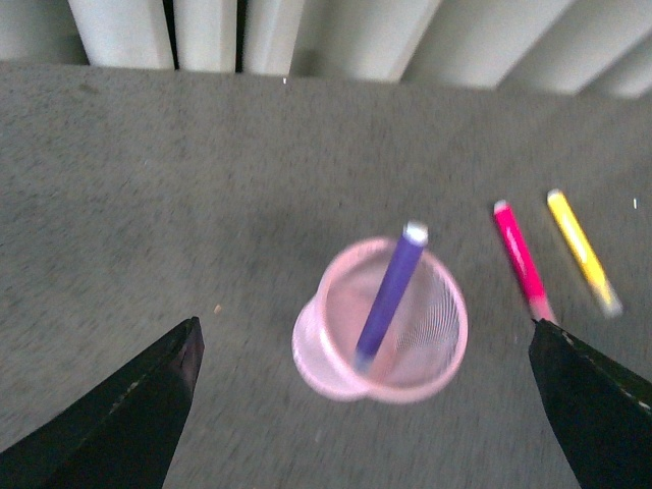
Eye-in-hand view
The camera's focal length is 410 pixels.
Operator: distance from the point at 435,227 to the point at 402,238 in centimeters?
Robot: 16.8
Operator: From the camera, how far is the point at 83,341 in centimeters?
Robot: 26.8
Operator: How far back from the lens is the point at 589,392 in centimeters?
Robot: 8.0
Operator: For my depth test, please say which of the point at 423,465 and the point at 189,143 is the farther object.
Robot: point at 189,143
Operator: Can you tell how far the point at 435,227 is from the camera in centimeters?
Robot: 38.4
